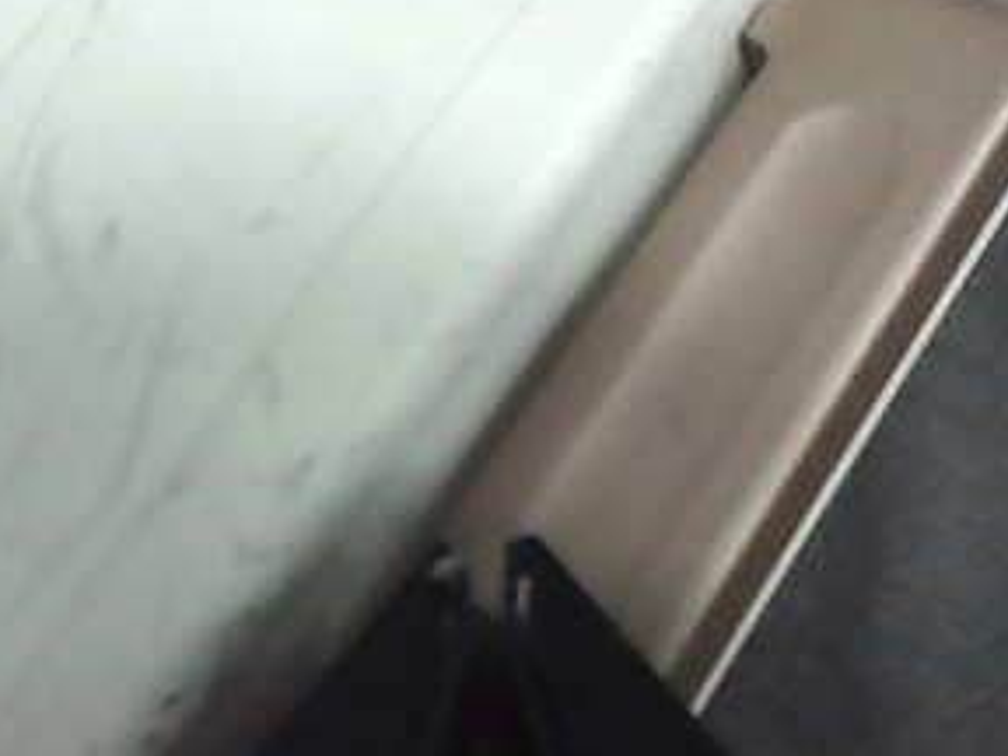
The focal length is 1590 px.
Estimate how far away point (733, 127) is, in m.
0.147
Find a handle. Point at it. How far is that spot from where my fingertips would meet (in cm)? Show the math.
Where the fingertips would meet: at (501, 590), depth ≈ 12.3 cm
Handle: at (813, 278), depth ≈ 13.7 cm
Forward = object depth − fingertip depth = 13.7 − 12.3 = 1.4 cm
Right of the fingertips ≈ 2.7 cm
Down from the fingertips ≈ -2.4 cm
Distance = √(forward² + right² + down²) = √(1.4² + 2.7² + (-2.4)²) = 3.9 cm
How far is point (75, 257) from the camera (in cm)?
14.1
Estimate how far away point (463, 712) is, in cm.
10.2
